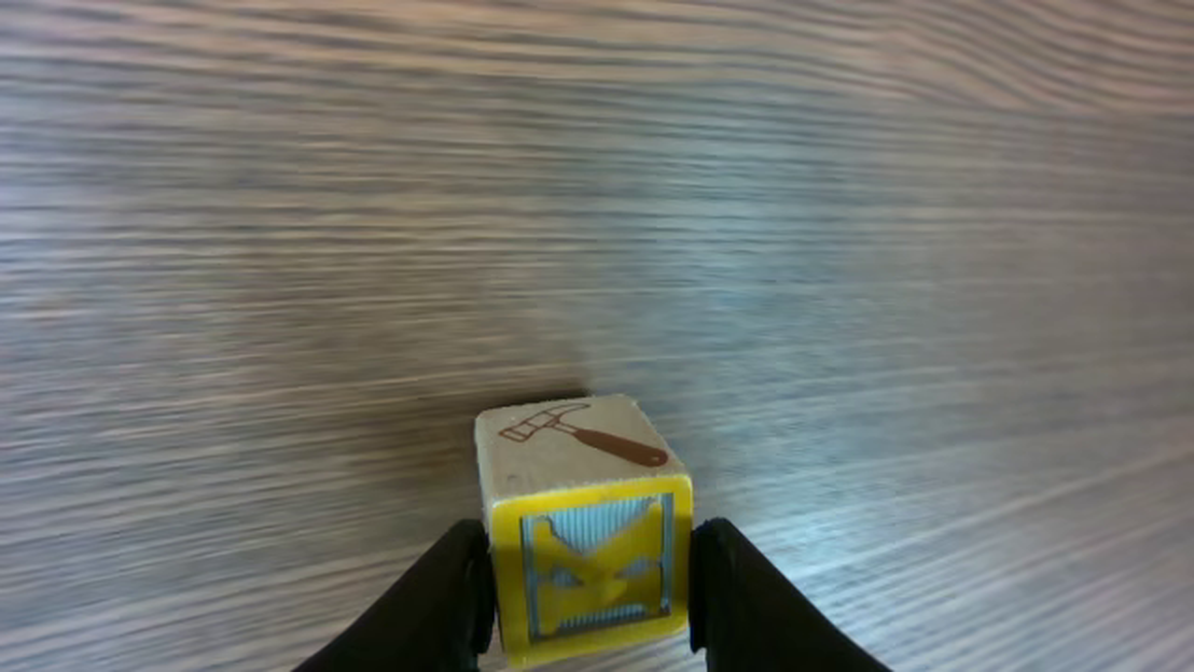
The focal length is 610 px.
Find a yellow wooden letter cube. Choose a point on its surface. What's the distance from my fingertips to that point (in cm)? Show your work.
Where the fingertips would meet: at (593, 552), depth ≈ 9.5 cm
Yellow wooden letter cube: at (586, 486), depth ≈ 8.6 cm
Ahead = object depth − fingertip depth = 8.6 − 9.5 = -0.9 cm
Right of the fingertips ≈ -0.1 cm
Down from the fingertips ≈ -1.3 cm
Straight-line distance = √(ahead² + right² + down²) = √((-0.9)² + (-0.1)² + (-1.3)²) = 1.6 cm
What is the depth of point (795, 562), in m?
0.16
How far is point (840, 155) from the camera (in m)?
0.13
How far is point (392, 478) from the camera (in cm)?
11.0
